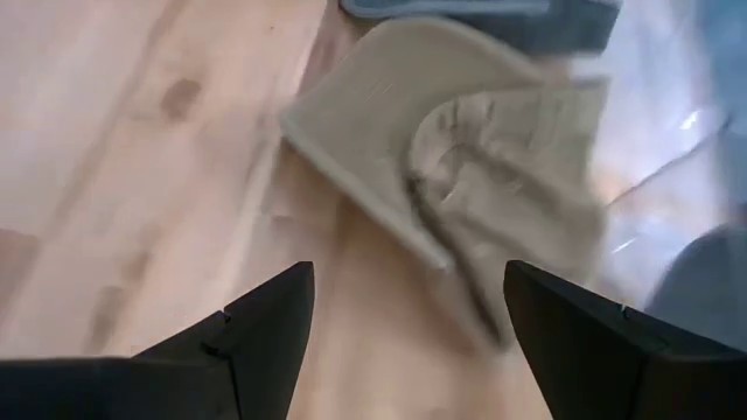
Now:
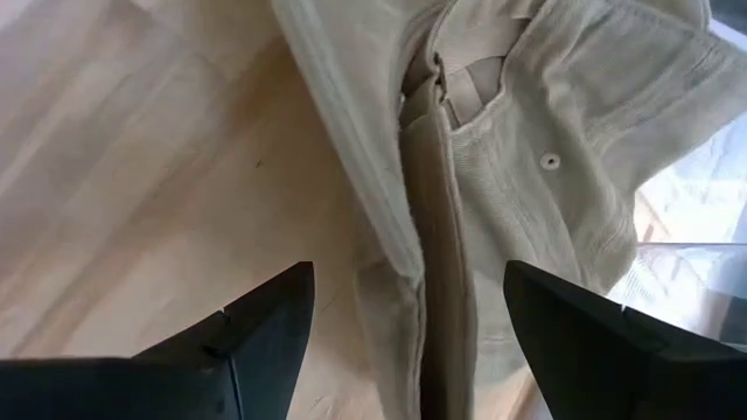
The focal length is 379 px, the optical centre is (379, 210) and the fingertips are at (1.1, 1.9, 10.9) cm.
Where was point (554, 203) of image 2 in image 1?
[531, 211]
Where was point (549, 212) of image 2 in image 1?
[530, 218]
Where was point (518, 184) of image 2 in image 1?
[499, 207]
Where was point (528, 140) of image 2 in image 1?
[492, 180]
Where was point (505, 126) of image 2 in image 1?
[475, 180]
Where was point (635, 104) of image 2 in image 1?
[539, 131]
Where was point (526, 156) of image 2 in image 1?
[497, 190]
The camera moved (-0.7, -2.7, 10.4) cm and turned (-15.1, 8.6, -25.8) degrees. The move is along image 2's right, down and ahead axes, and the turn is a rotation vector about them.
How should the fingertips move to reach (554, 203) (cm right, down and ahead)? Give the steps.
Match in image 1: (531, 211)
Lens distortion: small
With the camera's turn undone = (531, 211) rotated by (15.1, -8.6, 25.8) degrees = (478, 167)
Parallax in x = 478 - 554 = -76 px
Pixels from centre = 478 - 379 = 99 px
Depth = (focal length * move right - pixels from centre * move ahead) / parallax = (379 * (-0.7) - 99 * 10.4) / (-76) = (-265.3 - 1029.6) / (-76) = -1294.9 / (-76) = 17.0 cm
Right of the camera = (x - centre x) * depth / focal length = (554 - 379) * 17.0 / 379 = 7.8 cm
Down from the camera = (y - centre y) * depth / focal length = (203 - 210) * 17.0 / 379 = -0.3 cm
Offset = (right, down, depth) - fingertips = (7.8, -0.3, 17.0) - (1.1, 1.9, 10.9) = (6.7, -2.2, 6.1) cm
Between the fingers? no
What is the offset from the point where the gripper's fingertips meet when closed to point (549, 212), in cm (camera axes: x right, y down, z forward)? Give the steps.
Match in image 1: (530, 218)
Lens distortion: small
With the camera's turn undone = (530, 218) rotated by (15.1, -8.6, 25.8) degrees = (474, 173)
Parallax in x = 474 - 549 = -75 px
Pixels from centre = 474 - 379 = 95 px
Depth = (focal length * move right - pixels from centre * move ahead) / parallax = (379 * (-0.7) - 95 * 10.4) / (-75) = (-265.3 - 988) / (-75) = -1253.3 / (-75) = 16.7 cm
Right of the camera = (x - centre x) * depth / focal length = (549 - 379) * 16.7 / 379 = 7.5 cm
Down from the camera = (y - centre y) * depth / focal length = (212 - 210) * 16.7 / 379 = 0.1 cm
Offset = (right, down, depth) - fingertips = (7.5, 0.1, 16.7) - (1.1, 1.9, 10.9) = (6.4, -1.8, 5.8) cm
Between the fingers? no
